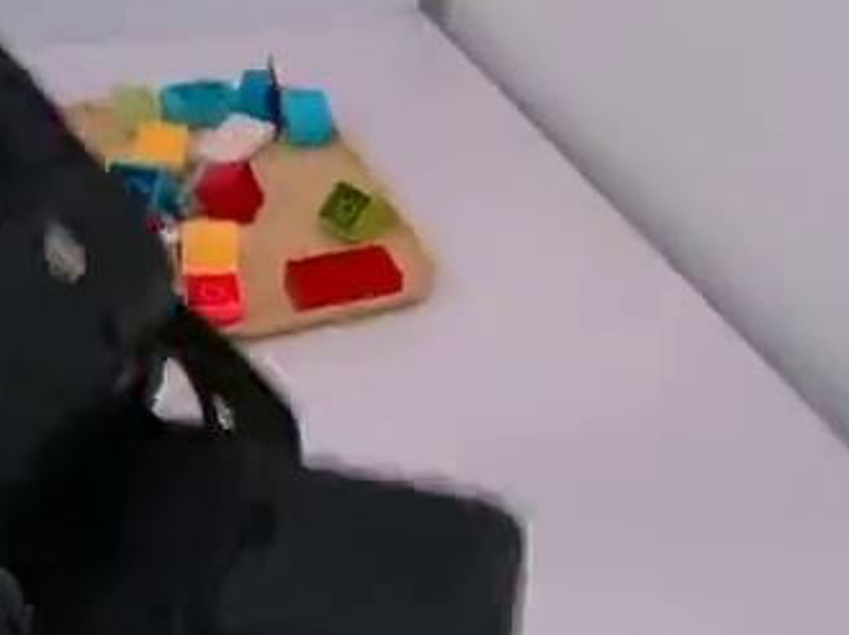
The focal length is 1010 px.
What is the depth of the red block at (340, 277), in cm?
61.5
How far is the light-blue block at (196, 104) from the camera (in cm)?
71.5
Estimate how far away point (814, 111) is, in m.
0.607
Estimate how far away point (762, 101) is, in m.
0.643
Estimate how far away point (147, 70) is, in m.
0.814
